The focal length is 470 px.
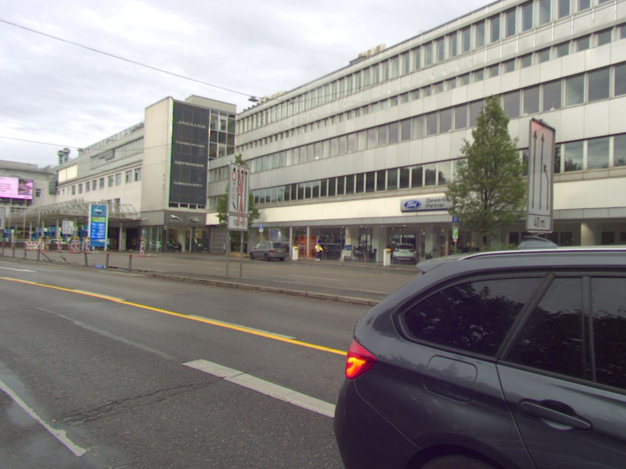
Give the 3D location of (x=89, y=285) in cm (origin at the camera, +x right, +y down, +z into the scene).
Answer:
(-696, 156, 1541)

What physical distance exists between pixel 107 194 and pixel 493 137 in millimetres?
68919

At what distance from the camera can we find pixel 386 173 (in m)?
35.7

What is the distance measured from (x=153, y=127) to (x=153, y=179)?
22.4ft

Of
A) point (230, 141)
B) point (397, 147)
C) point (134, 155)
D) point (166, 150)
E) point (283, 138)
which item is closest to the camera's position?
point (397, 147)

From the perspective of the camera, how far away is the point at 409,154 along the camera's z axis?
33.5 m

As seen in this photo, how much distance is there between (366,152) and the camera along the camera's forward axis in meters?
37.5

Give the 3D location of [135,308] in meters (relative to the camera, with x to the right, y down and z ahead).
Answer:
(-3.62, 1.48, 10.00)

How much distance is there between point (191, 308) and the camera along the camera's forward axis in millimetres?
9947

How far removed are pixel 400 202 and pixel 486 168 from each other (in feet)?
34.7

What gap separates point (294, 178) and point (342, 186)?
5.34 m

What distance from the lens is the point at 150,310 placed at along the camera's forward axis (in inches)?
382

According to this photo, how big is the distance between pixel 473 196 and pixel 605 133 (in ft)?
27.2

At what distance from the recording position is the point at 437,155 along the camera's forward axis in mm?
31264

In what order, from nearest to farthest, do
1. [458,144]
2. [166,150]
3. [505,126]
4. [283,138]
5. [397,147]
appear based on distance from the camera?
[505,126]
[458,144]
[397,147]
[283,138]
[166,150]

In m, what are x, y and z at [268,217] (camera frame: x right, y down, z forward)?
(-4.63, -1.75, 49.87)

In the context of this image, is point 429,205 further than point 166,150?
No

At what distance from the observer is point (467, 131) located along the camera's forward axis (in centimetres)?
2946

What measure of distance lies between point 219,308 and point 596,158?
25.3 m

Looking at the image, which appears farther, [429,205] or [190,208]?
[190,208]

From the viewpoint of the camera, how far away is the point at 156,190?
6191 cm

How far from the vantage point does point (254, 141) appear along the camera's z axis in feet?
200

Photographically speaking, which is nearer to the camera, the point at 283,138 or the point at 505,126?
the point at 505,126
